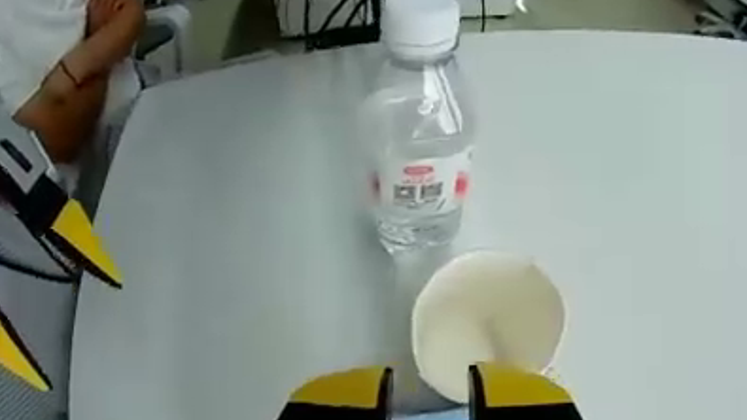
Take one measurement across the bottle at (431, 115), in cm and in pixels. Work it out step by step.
True size ≈ 4.9 cm
Endpoints: (363, 122), (469, 112)
Size in the image = √((469 − 363)² + (122 − 112)²) = 106 px
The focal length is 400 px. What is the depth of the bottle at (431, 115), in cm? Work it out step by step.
Distance from the camera = focal length × true size / size in the image = 400 × 4.9 / 106 = 18.5 cm
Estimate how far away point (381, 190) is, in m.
0.206
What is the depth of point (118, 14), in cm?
57.8
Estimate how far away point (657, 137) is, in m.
0.353
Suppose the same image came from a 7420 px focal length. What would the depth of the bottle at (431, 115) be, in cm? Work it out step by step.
Distance from the camera = focal length × true size / size in the image = 7420 × 4.9 / 106 = 343.0 cm
